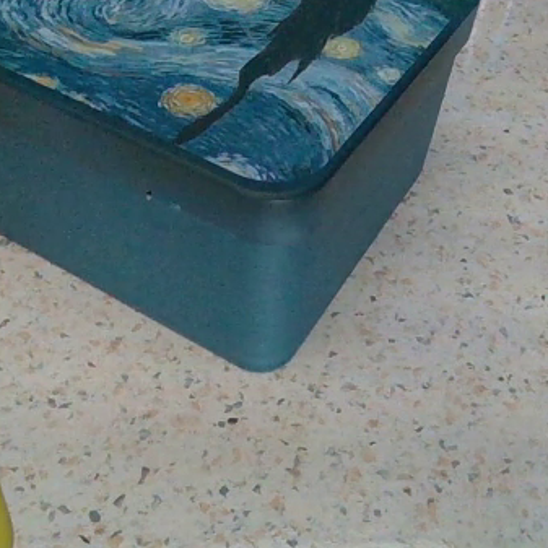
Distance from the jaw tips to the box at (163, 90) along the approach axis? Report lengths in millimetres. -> 88 mm
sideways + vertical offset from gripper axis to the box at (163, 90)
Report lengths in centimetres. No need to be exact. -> 4 cm left, then 4 cm up
